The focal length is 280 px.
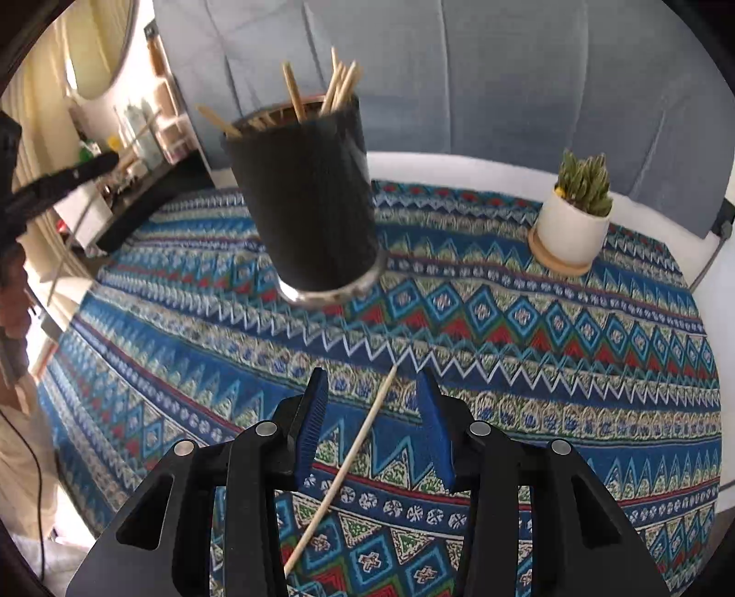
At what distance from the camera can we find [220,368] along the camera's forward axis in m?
0.228

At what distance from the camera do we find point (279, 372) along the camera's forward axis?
0.220 m

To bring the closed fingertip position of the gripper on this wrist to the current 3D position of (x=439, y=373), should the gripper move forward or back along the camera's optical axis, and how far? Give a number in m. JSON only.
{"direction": "forward", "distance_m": 0.073}

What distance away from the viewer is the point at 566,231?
0.212 meters

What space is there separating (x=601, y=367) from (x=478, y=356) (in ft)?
0.393

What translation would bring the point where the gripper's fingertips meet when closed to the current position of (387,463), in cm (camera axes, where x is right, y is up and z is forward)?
(1.3, -6.8, 3.8)

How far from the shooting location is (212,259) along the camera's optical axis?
333 millimetres

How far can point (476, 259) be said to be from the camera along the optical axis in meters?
0.266

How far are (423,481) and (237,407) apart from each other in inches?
6.05

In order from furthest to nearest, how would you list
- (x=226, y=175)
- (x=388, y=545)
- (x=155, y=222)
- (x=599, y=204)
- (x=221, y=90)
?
(x=226, y=175), (x=155, y=222), (x=221, y=90), (x=599, y=204), (x=388, y=545)

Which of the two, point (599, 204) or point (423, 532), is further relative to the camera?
point (599, 204)

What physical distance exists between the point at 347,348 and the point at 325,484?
108mm

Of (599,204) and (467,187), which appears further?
(467,187)

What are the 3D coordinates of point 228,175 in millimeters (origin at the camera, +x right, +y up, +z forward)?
(-341, 322, 581)

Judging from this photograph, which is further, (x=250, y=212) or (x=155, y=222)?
(x=155, y=222)

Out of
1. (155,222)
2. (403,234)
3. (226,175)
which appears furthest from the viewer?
(226,175)

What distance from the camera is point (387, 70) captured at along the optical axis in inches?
12.41

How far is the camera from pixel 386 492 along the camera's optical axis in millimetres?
155

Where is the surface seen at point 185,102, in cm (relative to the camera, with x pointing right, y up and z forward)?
(-42.1, 47.5, 42.5)

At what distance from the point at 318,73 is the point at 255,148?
1.135 feet

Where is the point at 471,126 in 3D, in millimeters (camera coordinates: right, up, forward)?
(161, 278, 348)

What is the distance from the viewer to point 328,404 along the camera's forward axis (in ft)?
0.652

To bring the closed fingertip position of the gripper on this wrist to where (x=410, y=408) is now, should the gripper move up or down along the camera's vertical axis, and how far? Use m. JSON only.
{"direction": "down", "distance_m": 0.036}

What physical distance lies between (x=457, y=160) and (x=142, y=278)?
1.789ft

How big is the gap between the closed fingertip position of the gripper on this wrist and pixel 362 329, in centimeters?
10.7

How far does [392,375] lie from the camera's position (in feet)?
0.678

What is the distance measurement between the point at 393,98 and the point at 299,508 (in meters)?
0.512
